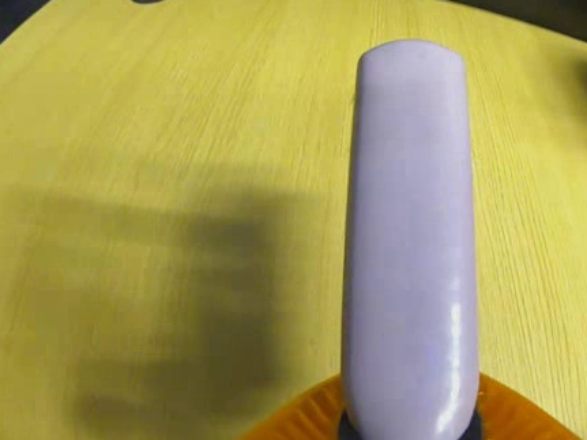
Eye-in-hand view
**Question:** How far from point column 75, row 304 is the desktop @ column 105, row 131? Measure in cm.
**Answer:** About 17.1 cm, straight-line.

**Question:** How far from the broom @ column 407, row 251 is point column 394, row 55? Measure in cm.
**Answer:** About 7.5 cm, straight-line.

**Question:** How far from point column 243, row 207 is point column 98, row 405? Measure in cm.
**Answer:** About 18.8 cm, straight-line.

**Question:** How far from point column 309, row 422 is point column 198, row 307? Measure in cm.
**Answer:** About 17.5 cm, straight-line.

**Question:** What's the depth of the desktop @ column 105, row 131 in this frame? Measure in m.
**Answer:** Depth: 0.353 m.

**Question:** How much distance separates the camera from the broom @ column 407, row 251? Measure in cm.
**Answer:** Approximately 11.2 cm.

